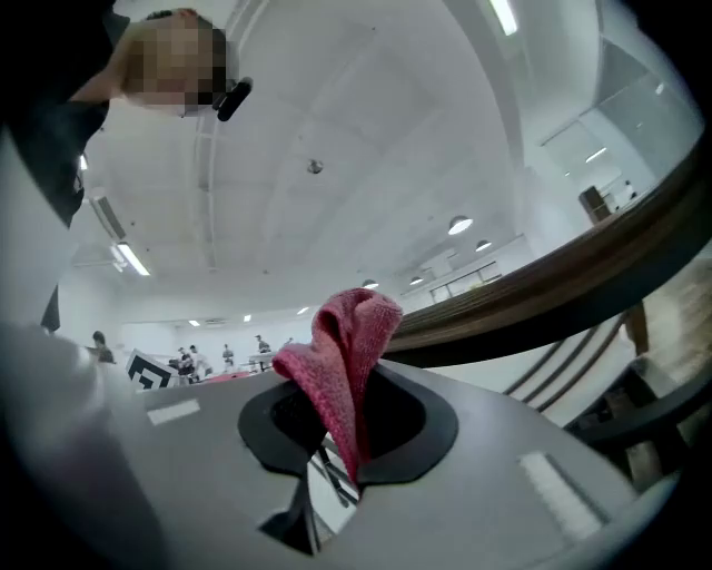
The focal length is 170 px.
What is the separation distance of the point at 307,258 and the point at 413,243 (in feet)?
10.81

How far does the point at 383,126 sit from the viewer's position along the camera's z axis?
6.199 feet

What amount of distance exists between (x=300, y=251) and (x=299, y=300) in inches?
57.98

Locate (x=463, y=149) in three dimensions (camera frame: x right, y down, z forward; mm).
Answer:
(2018, -2345, 2337)

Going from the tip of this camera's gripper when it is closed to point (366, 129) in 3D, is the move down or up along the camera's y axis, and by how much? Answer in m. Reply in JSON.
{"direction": "up", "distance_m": 2.106}

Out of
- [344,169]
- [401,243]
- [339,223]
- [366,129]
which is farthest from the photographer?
[401,243]

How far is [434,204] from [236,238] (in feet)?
15.07

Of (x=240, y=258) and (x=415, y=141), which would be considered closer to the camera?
(x=415, y=141)

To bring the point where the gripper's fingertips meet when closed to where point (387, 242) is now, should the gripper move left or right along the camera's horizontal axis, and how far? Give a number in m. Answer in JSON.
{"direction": "right", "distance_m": 0.999}

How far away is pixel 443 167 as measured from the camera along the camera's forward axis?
272.2 cm

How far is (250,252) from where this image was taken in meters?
3.64

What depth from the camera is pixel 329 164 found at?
2310 mm

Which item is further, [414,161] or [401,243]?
[401,243]

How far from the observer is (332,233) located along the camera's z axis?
3.94 m

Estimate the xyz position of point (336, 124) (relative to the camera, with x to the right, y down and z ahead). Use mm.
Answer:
(-229, -1993, 1744)

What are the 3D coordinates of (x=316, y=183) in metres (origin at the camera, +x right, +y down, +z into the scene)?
(-0.630, -1.568, 2.574)

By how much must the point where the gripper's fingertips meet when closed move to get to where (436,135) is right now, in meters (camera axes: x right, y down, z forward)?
(1.348, -2.350, 1.980)

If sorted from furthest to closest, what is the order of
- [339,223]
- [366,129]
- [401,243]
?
[401,243] > [339,223] > [366,129]

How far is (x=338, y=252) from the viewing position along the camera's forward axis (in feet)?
15.65

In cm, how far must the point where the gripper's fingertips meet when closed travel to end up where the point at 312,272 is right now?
516.3

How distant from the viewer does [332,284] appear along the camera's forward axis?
5.46 meters

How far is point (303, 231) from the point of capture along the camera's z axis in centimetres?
360.3

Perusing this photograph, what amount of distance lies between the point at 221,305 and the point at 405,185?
16.488ft

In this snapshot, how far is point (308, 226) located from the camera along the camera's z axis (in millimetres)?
3531

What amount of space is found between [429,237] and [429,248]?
0.71 meters

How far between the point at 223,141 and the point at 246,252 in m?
2.58

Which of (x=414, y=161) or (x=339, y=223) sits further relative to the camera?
(x=339, y=223)
